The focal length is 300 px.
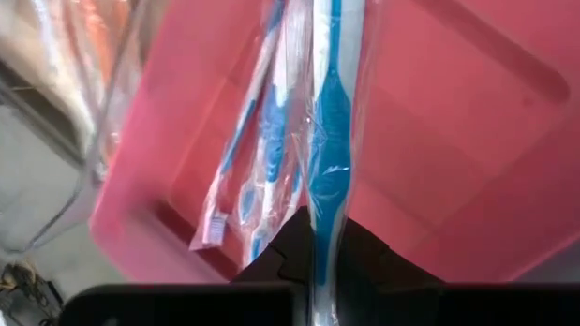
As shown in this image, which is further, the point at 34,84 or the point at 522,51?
the point at 34,84

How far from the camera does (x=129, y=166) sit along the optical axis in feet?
0.645

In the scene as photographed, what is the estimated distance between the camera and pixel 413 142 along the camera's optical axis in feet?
0.578

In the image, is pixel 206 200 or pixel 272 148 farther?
pixel 206 200

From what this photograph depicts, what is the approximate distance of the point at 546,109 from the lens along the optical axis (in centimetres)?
14.9

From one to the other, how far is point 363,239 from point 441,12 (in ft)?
0.442

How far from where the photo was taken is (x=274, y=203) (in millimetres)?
197

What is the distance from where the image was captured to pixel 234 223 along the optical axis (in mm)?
226

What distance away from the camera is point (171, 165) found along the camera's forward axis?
0.756 feet

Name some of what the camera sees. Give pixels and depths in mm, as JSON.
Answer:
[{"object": "wrapped blue toothbrush", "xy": [332, 137], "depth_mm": 85}]

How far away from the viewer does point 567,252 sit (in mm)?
162

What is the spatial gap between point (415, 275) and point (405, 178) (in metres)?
0.131

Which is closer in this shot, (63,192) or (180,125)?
(180,125)

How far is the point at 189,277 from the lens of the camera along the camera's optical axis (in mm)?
226

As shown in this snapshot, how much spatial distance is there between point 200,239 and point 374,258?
0.632ft

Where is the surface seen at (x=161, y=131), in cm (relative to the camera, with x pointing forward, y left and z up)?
(19.8, 8.4, 2.0)

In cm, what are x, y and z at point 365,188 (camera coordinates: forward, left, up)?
(19.4, -4.8, -1.7)
